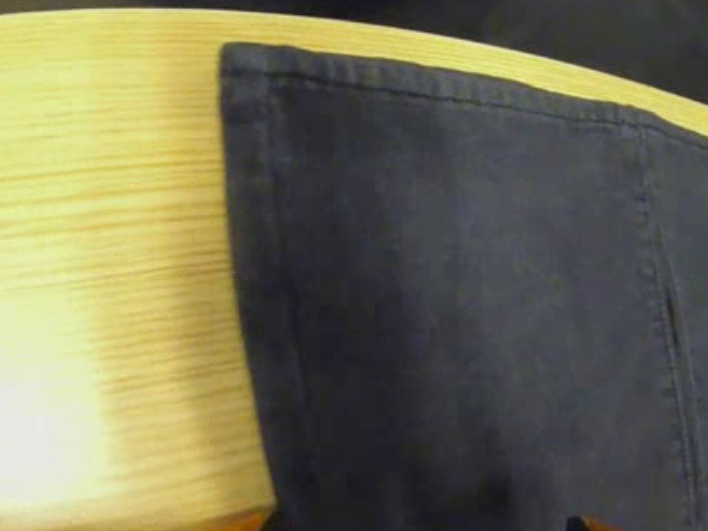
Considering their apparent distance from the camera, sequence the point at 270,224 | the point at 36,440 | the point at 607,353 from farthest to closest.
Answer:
the point at 607,353 > the point at 270,224 > the point at 36,440

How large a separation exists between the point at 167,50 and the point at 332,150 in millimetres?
78

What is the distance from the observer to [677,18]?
2.006ft

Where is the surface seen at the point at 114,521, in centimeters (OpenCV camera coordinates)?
(-7.4, 8.4, 13.6)

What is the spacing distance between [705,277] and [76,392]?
353 millimetres

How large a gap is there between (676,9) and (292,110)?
0.713m

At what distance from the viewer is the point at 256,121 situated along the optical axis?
193mm

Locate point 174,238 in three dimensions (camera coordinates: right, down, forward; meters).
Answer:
(-0.058, -0.011, 0.170)

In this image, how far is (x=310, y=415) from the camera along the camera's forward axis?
173 mm

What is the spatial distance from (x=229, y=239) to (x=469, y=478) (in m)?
0.131

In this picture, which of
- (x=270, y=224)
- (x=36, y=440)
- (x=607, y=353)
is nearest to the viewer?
(x=36, y=440)

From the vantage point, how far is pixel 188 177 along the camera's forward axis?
17.7cm

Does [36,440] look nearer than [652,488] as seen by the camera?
Yes

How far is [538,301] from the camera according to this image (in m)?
0.230

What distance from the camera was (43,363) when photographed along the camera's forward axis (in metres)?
0.141

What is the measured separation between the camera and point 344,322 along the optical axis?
0.615 ft

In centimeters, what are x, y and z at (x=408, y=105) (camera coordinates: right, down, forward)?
(2.2, -7.8, 22.6)

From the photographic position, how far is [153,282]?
164 millimetres

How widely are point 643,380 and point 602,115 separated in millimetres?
178

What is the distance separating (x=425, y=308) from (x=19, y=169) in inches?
6.05

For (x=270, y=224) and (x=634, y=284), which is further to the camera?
(x=634, y=284)

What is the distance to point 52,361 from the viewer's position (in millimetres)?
143

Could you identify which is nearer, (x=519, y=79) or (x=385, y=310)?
(x=385, y=310)
